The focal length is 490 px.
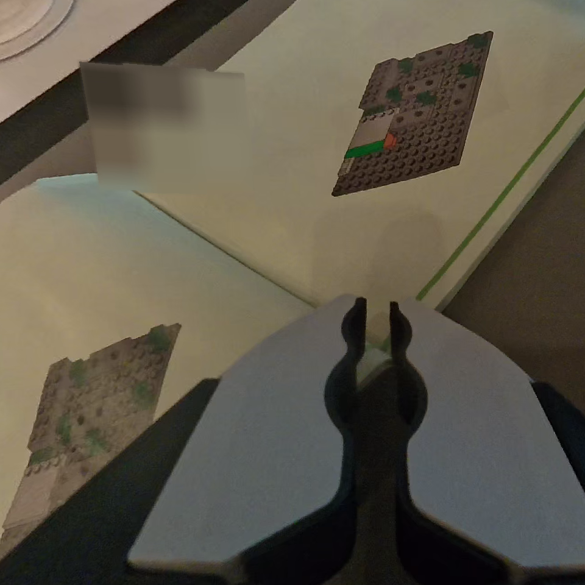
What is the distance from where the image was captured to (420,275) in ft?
0.571

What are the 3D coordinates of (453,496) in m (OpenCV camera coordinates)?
(0.024, 0.030, 0.066)

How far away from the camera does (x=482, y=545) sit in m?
0.059

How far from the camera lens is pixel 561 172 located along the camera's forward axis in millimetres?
178

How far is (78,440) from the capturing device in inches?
7.49

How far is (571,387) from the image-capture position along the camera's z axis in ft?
0.454

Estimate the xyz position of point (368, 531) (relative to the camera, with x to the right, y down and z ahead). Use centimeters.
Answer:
(2.4, 7.3, 14.0)

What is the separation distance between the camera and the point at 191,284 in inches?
7.67

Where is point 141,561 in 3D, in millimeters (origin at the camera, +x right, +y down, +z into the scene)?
(-18, 35, 65)

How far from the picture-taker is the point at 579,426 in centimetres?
7.5

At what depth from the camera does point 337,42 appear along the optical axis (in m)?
0.261

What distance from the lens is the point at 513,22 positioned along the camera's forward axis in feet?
0.743
